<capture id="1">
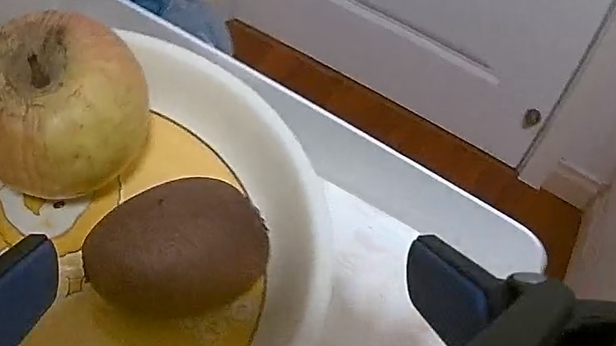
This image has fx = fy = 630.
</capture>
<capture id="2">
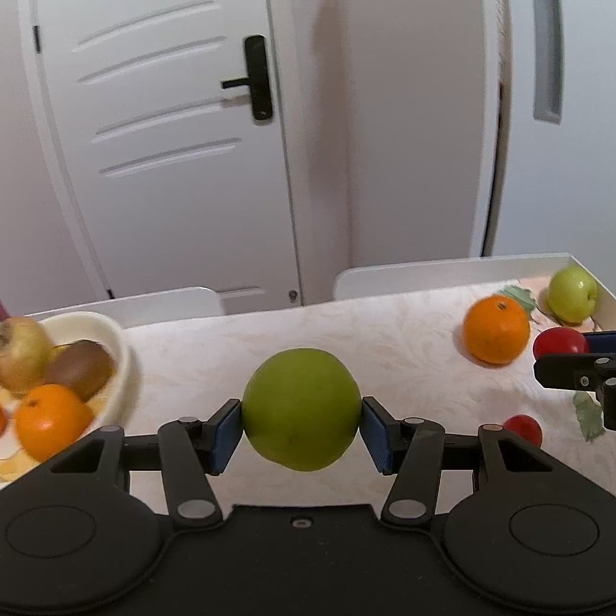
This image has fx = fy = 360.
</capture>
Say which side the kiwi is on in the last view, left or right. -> Left
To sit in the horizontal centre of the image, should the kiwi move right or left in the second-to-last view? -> Right
